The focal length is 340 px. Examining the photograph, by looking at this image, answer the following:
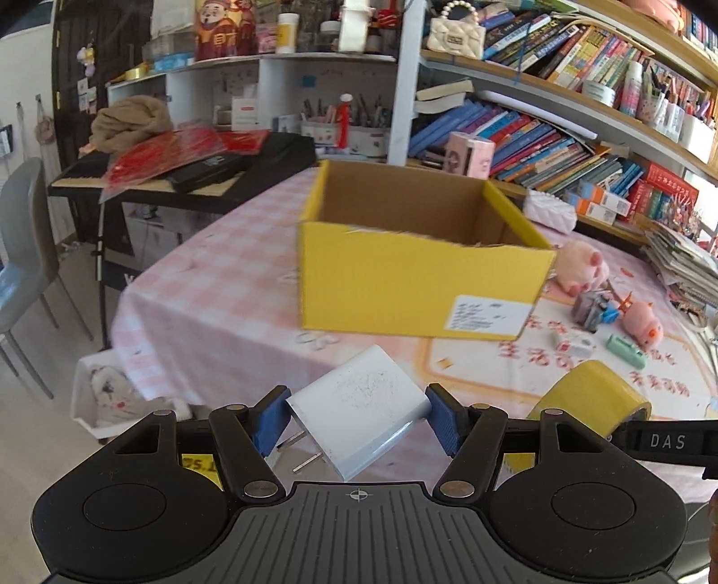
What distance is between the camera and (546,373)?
0.312 meters

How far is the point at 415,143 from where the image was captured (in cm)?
76.1

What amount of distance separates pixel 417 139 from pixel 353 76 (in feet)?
1.194

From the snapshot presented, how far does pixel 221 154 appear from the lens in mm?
637

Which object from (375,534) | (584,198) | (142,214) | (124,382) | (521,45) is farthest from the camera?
(142,214)

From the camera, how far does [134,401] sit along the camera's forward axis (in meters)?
0.948

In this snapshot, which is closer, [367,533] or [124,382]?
[367,533]

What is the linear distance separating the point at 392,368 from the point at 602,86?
2.634ft

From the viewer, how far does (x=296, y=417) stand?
0.122 m

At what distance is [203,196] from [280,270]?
0.325 m

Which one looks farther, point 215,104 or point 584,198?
point 215,104

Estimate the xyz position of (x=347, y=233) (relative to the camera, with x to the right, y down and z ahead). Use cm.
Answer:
(-1.1, -6.1, 26.2)

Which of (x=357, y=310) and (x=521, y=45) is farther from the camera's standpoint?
(x=521, y=45)

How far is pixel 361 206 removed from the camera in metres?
0.451

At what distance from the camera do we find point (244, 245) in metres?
0.451

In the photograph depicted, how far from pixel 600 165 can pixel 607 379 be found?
31.44 inches

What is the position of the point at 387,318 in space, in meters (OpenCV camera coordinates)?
(0.025, 0.008, 0.320)

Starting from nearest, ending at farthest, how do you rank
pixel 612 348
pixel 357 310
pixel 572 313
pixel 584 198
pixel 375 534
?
pixel 375 534
pixel 357 310
pixel 612 348
pixel 572 313
pixel 584 198

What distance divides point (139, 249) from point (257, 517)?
5.185 feet

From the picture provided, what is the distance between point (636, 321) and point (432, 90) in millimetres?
648

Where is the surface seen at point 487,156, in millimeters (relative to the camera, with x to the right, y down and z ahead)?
(219, -265, 507)

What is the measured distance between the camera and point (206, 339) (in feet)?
1.117

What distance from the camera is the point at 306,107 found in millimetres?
882
